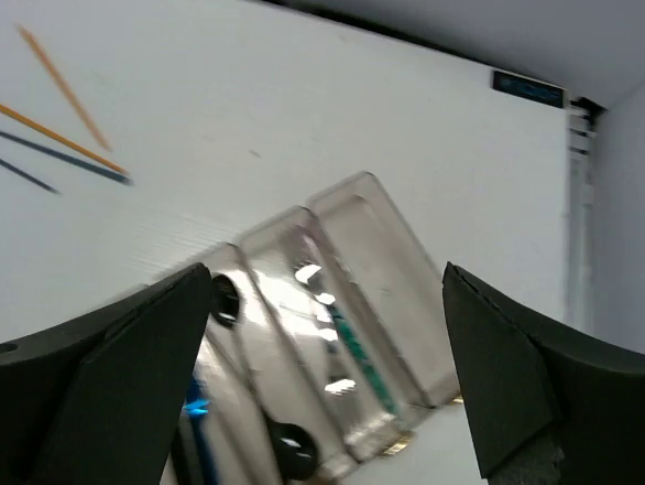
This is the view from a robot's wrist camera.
Q1. Is the separation between the black spoon and the tool tip below 20in?
A1. Yes

